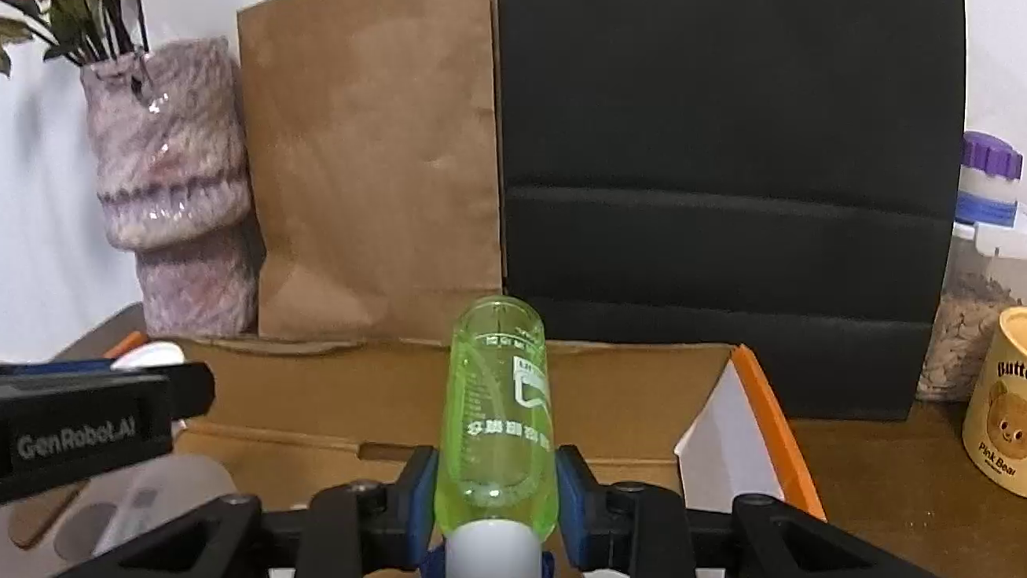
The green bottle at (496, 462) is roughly 2.6 cm across.
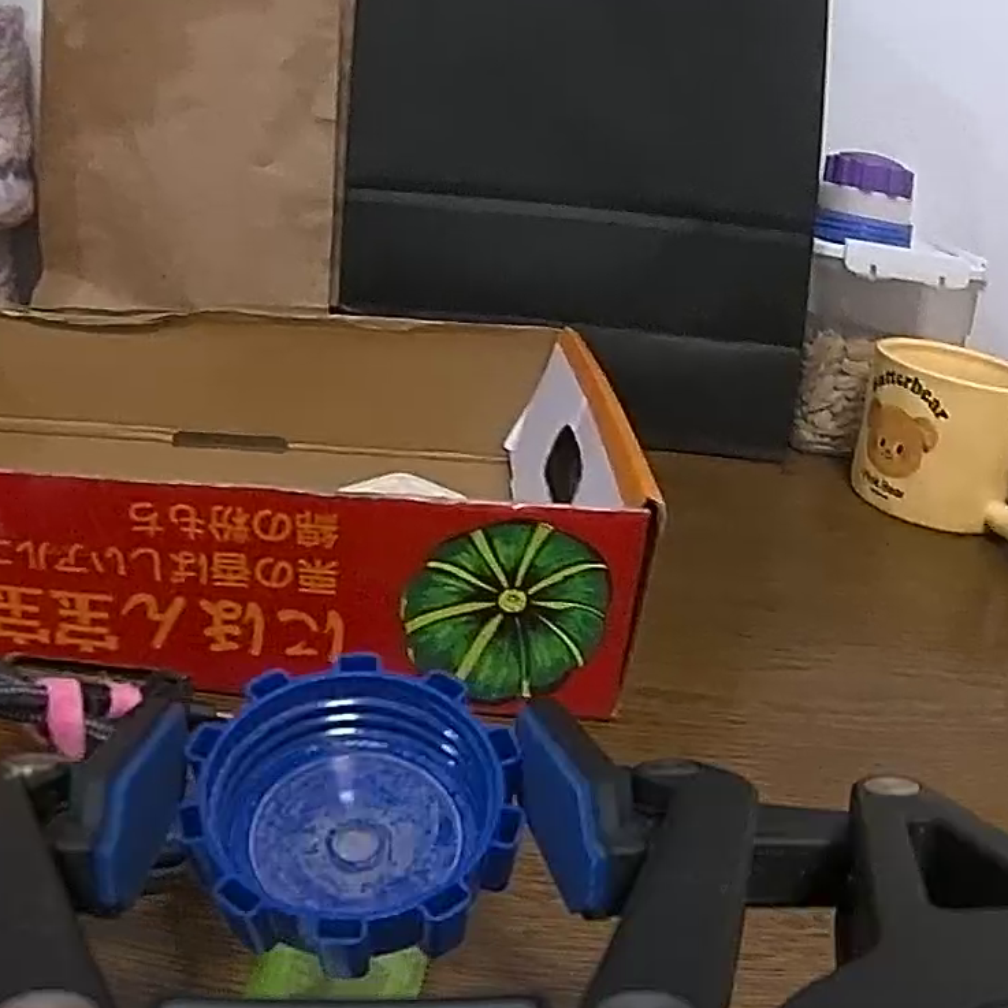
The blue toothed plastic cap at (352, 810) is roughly 4.3 cm across.
